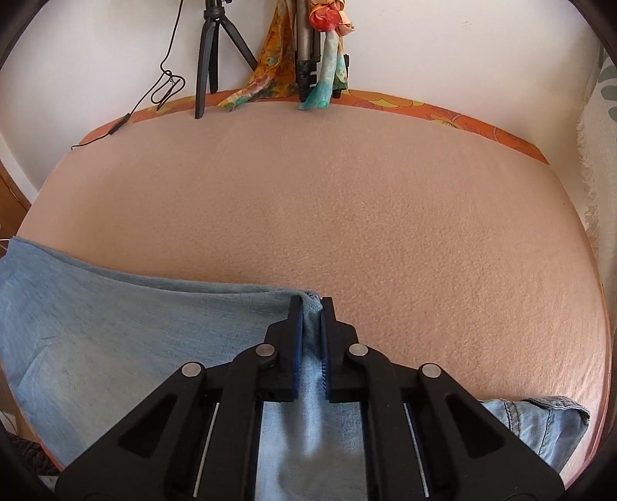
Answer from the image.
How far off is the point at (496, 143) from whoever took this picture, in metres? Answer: 0.268 m.
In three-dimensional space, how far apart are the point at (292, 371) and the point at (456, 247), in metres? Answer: 0.168 m.
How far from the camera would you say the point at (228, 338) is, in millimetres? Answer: 134 mm.
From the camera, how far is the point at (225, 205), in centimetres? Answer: 20.3 cm.
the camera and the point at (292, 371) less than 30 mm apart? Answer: No.
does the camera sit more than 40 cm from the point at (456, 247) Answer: No.
